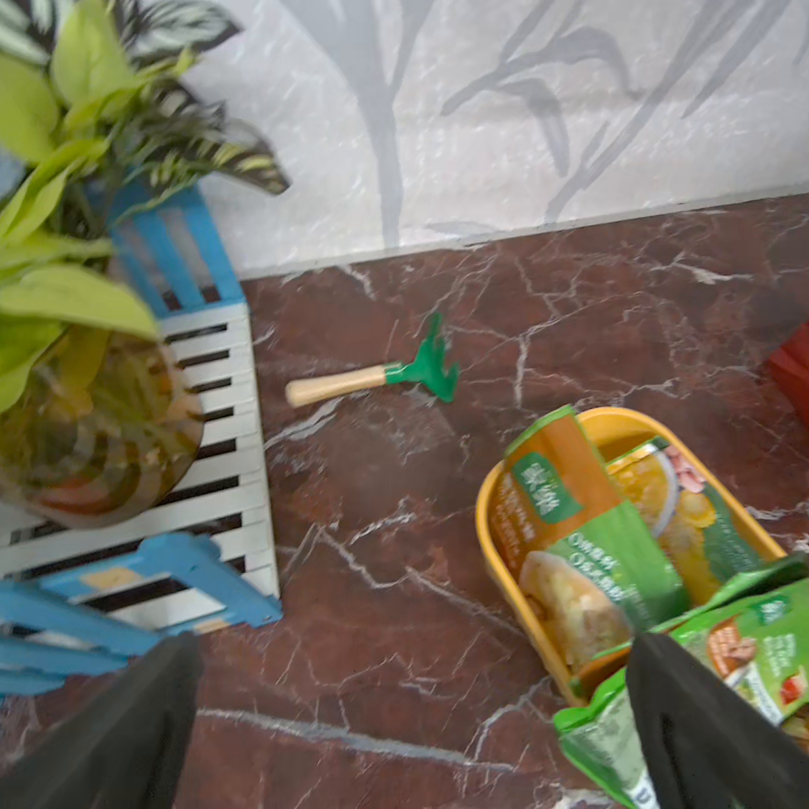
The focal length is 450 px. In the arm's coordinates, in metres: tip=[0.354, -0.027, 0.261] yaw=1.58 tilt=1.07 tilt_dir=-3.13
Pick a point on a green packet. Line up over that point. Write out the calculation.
Green packet: at (762, 638)
Going straight down, the gripper lands at: (410, 708)
Error right in the picture ≈ 0.181 m
Error up in the picture ≈ 0.025 m
Picture right, in the arm's axes = (cos(yaw), sin(yaw)) = (cos(1.58), sin(1.58)) = (-0.009, 1.000)
Picture up, in the arm's axes = (-sin(yaw), cos(yaw)) = (-1.000, -0.009)
Move = error right × picture right + error up × picture up = 0.181 × (-0.009, 1.000) + 0.025 × (-1.000, -0.009) = (-0.027, 0.181) m
Goal = tip + move = (0.354, -0.027) + (-0.027, 0.181) = (0.327, 0.154) m
Length of the move = √((-0.027)² + 0.181²) = 0.183 m
Already lined up (within 0.02 m)? 0.183 ≥ 0.02, so no
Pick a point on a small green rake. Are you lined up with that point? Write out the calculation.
Small green rake: at (429, 372)
Going straight down, the gripper lands at: (410, 708)
Error right in the picture ≈ 0.018 m
Error up in the picture ≈ 0.252 m
Picture right, in the arm's axes = (cos(yaw), sin(yaw)) = (cos(1.58), sin(1.58)) = (-0.009, 1.000)
Picture up, in the arm's axes = (-sin(yaw), cos(yaw)) = (-1.000, -0.009)
Move = error right × picture right + error up × picture up = 0.018 × (-0.009, 1.000) + 0.252 × (-1.000, -0.009) = (-0.252, 0.016) m
Goal = tip + move = (0.354, -0.027) + (-0.252, 0.016) = (0.102, -0.011) m
Length of the move = √((-0.252)² + 0.016²) = 0.253 m
Lined up (within 0.02 m)? 0.253 ≥ 0.02, so no
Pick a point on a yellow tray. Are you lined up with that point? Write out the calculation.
Yellow tray: at (618, 428)
Going straight down, the gripper lands at: (410, 708)
Error right in the picture ≈ 0.159 m
Error up in the picture ≈ 0.167 m
Picture right, in the arm's axes = (cos(yaw), sin(yaw)) = (cos(1.58), sin(1.58)) = (-0.009, 1.000)
Picture up, in the arm's axes = (-sin(yaw), cos(yaw)) = (-1.000, -0.009)
Move = error right × picture right + error up × picture up = 0.159 × (-0.009, 1.000) + 0.167 × (-1.000, -0.009) = (-0.168, 0.157) m
Goal = tip + move = (0.354, -0.027) + (-0.168, 0.157) = (0.186, 0.130) m
Length of the move = √((-0.168)² + 0.157²) = 0.230 m
Lined up (within 0.02 m)? 0.230 ≥ 0.02, so no
